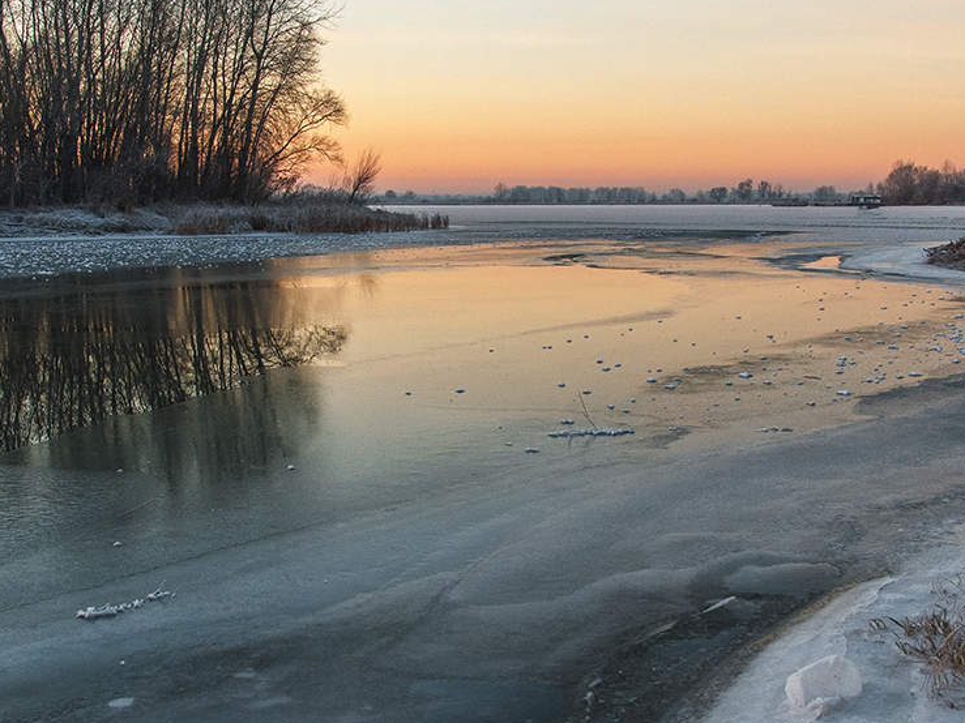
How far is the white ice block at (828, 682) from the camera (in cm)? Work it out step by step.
Opposite edges: (785, 697), (859, 670)
Actual size: about 28.3 cm
Size in pixels = sqrt((859 - 785)^2 + (697 - 670)^2) = 79 px
Focal length: about 1070 px
Distance = focal length * actual size / size in pixels = 1070 * 28.3 / 79 = 383.3 cm
